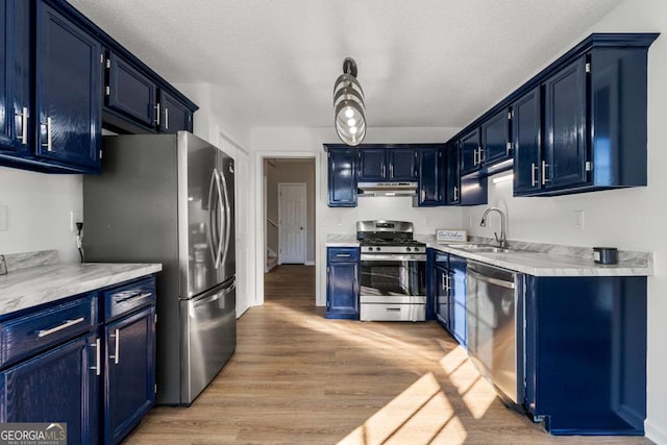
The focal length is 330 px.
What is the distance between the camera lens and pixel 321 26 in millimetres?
2170

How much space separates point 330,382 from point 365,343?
85 cm

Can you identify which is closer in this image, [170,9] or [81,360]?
[81,360]

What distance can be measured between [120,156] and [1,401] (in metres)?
1.42

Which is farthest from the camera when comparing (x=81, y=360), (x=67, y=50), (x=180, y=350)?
(x=180, y=350)

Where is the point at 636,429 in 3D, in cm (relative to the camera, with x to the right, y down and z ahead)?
(168, 115, 181)

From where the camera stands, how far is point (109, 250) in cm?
206

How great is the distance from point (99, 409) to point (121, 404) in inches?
6.0

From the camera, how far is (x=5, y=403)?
1118mm

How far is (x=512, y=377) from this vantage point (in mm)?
2035

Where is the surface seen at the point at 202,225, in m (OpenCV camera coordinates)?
(-0.90, 0.02, 2.24)

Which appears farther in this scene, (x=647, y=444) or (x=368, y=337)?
(x=368, y=337)

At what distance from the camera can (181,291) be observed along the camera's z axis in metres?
2.08

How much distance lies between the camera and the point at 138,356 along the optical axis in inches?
71.9

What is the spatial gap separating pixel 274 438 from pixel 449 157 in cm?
357

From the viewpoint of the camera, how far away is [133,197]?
2066 mm

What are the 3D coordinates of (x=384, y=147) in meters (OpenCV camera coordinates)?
(0.66, -0.98, 4.27)

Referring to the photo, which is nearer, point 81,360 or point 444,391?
point 81,360

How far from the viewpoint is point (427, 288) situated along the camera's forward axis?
12.6 ft

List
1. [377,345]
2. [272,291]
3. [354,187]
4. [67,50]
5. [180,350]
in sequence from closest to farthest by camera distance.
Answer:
1. [67,50]
2. [180,350]
3. [377,345]
4. [354,187]
5. [272,291]

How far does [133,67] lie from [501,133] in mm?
2917

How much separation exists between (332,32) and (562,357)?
2.48 metres

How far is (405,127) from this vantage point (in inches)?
180
